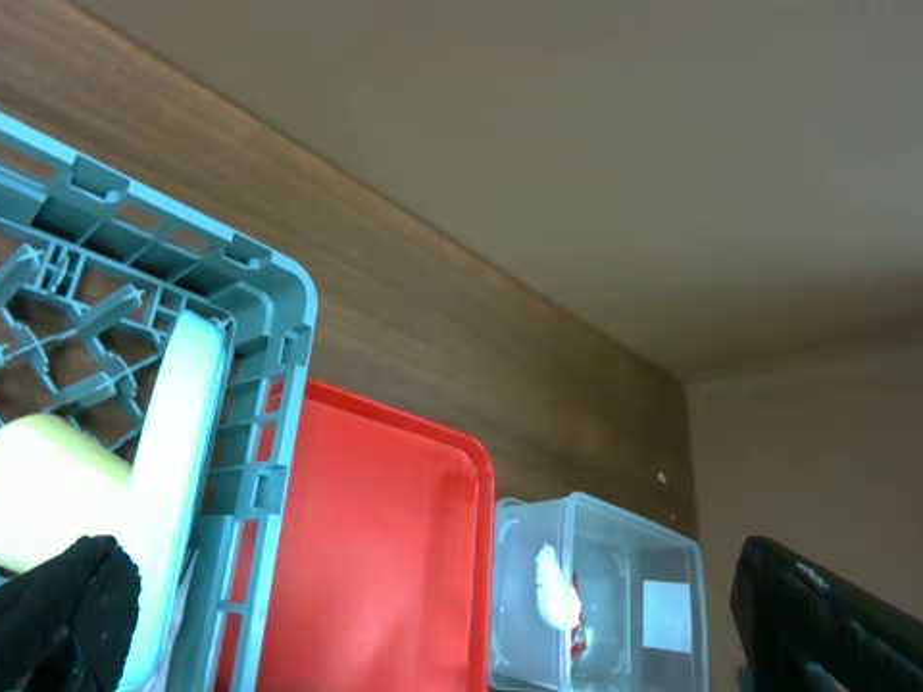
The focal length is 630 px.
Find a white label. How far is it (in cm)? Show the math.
Pixel: (668, 594)
Edges: (667, 583), (667, 648)
Size in the image = 648 - 583 = 65 px
Physical size ≈ 7.6 cm
Distance from the camera = focal length × physical size / size in the image = 630 × 7.6 / 65 = 73.7 cm
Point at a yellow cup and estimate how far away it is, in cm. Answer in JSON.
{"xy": [39, 491], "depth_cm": 29.6}
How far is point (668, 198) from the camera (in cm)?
61.0
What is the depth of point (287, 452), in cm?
37.8
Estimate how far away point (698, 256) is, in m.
0.706
